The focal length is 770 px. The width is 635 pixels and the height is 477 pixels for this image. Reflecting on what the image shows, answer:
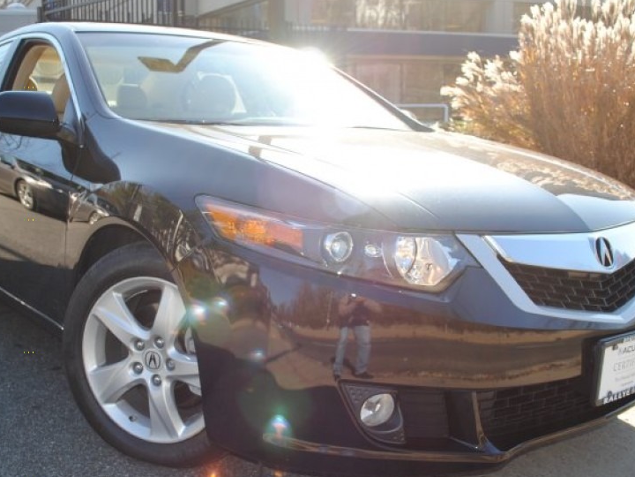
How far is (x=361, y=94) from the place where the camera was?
4143 mm

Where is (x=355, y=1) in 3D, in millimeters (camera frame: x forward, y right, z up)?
(28086, 1392, 8612)

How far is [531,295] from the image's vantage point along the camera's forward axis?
7.18 feet

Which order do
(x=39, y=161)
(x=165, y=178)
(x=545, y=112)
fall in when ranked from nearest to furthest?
(x=165, y=178), (x=39, y=161), (x=545, y=112)

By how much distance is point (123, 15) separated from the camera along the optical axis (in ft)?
33.6

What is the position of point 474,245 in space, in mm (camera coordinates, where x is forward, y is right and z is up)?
(2179, 444, -19)

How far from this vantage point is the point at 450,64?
30.2 metres

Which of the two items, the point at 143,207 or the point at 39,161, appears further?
the point at 39,161

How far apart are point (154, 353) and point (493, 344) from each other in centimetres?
110

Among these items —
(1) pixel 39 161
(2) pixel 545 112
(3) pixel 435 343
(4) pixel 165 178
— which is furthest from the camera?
(2) pixel 545 112

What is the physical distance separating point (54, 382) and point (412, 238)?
2.01 metres

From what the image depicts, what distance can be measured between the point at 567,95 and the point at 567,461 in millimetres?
3771

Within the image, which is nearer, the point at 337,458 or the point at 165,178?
the point at 337,458

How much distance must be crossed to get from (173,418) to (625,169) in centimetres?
457

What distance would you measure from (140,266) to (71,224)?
0.53 m

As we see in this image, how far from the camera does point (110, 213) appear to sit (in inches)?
105

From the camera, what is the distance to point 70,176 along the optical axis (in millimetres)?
2907

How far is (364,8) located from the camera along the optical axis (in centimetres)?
2831

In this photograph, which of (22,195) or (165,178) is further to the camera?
(22,195)

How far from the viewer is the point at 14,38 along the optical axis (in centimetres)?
396

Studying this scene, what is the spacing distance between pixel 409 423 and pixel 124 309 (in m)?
1.06

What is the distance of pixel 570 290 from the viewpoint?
2.28 metres

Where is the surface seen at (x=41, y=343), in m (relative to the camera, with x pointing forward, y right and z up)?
(3.89, -1.41, -0.53)
